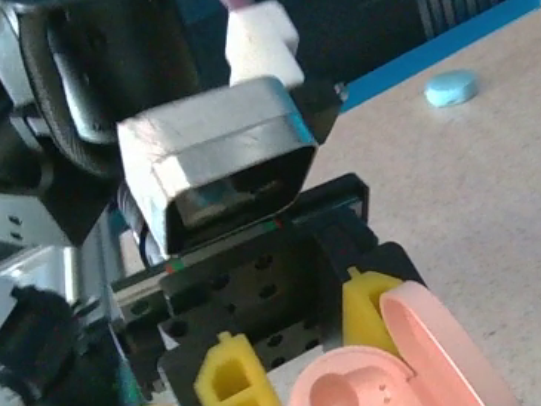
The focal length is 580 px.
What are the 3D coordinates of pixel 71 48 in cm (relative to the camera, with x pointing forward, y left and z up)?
(20.5, 6.5, 5.1)

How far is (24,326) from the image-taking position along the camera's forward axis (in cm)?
48.6

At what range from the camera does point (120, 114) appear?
8.76 inches

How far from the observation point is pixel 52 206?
0.258 metres

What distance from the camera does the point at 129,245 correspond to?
0.750 metres

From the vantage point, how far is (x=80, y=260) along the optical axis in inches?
30.25

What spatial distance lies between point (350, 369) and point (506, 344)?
0.335m

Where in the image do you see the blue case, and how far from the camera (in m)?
(451, 91), 0.679 m

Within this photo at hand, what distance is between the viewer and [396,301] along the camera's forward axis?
148 millimetres

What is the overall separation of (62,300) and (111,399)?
0.114 m

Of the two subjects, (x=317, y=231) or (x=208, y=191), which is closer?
(x=208, y=191)

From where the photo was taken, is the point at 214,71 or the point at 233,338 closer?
the point at 233,338

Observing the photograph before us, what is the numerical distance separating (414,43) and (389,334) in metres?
0.735

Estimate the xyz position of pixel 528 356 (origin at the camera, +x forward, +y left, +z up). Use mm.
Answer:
(432, -203, -121)

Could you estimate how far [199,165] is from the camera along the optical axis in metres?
0.139

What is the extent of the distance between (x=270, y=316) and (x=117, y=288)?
0.174ft

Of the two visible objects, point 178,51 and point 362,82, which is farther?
point 362,82

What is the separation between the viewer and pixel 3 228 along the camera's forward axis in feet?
0.906
